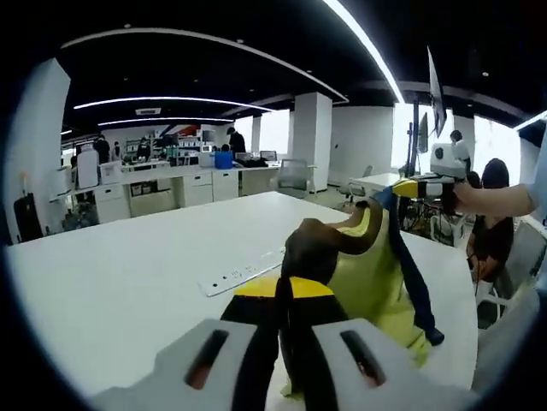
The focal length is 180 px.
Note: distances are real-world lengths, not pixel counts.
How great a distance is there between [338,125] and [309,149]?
1.425 m

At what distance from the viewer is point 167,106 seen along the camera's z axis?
4.272m

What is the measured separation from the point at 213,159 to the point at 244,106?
143.71 inches

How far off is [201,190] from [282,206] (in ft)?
5.290

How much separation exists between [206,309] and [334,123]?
535.7cm

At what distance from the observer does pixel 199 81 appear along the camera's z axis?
318.8 centimetres

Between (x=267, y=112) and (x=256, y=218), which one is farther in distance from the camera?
(x=267, y=112)

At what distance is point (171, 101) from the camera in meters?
3.981

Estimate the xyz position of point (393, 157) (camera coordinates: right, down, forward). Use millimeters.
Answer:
(2855, -1118, 3879)

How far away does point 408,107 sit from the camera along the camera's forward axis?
328.2cm

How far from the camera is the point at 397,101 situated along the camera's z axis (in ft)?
10.929

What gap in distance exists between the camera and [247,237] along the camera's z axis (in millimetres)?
588

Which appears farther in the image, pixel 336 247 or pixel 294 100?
pixel 294 100

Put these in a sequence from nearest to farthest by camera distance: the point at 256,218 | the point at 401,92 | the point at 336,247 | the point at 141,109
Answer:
1. the point at 336,247
2. the point at 256,218
3. the point at 401,92
4. the point at 141,109

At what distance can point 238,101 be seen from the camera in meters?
4.619

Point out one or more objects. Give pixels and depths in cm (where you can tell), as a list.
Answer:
- yellow-green garment [363,274]
- white ruler strip [244,272]: 41.3 cm
- white table [128,274]

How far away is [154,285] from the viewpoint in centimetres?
31.2

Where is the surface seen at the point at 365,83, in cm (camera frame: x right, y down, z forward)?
(187.5, -264.8, 308.9)
